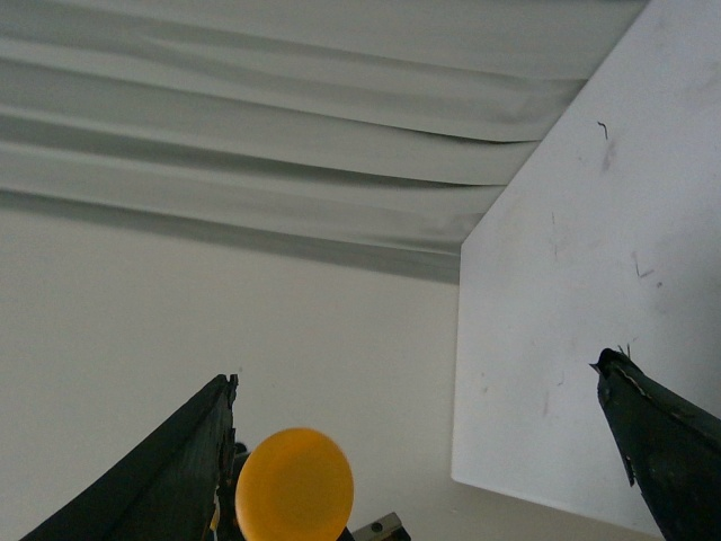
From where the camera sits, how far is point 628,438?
0.291 feet

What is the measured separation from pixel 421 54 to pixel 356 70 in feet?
0.254

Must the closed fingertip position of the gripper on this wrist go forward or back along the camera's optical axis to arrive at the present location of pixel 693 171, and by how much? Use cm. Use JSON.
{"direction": "forward", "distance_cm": 26.0}

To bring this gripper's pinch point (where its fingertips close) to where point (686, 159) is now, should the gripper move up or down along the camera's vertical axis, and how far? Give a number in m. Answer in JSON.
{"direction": "up", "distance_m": 0.119}

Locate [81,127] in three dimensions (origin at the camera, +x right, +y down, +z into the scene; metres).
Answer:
(-0.394, -0.209, 0.626)

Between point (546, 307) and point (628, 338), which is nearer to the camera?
point (628, 338)

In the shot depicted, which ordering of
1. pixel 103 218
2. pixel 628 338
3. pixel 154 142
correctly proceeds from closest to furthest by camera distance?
pixel 628 338 → pixel 154 142 → pixel 103 218

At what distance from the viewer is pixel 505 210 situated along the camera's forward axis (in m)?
0.746

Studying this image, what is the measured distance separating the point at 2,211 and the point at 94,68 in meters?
0.552

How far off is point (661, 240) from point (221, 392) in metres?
0.414

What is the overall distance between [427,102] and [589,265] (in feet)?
0.898

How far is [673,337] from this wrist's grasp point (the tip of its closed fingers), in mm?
354

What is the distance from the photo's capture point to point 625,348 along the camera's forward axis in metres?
0.412

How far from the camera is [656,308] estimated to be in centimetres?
38.1

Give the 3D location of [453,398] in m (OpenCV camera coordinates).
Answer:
(0.182, 0.243, 0.887)

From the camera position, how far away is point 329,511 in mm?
143

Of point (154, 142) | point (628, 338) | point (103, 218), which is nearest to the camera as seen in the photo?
point (628, 338)

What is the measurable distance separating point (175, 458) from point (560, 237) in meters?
0.563

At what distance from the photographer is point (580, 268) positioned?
1.651 ft

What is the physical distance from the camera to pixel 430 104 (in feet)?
1.843

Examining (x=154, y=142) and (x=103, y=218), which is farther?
(x=103, y=218)

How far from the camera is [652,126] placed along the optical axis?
41.3 cm

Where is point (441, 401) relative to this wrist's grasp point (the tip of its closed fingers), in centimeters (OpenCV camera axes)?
(14.9, 22.5, 78.2)

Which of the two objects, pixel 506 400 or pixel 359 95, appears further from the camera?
pixel 506 400

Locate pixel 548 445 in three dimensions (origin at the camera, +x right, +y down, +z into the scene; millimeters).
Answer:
(218, 198, 520)

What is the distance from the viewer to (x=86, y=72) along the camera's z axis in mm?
531
